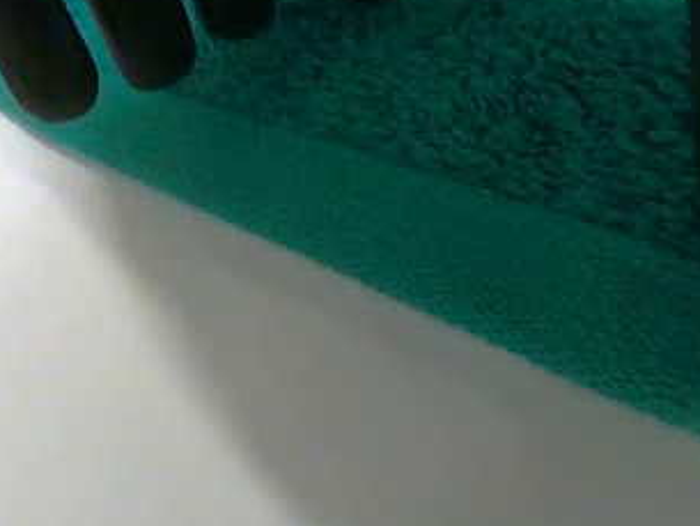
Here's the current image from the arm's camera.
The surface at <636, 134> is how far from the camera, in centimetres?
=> It's about 12.7 centimetres away.
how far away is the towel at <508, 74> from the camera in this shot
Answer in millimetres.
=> Approximately 141 millimetres.
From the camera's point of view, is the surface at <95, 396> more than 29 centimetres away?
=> Nope
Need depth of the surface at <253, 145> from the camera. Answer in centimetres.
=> It's roughly 15.7 centimetres from the lens.
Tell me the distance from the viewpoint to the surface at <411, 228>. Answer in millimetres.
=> Approximately 134 millimetres.
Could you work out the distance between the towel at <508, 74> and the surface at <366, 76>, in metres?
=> Roughly 0.026 metres.
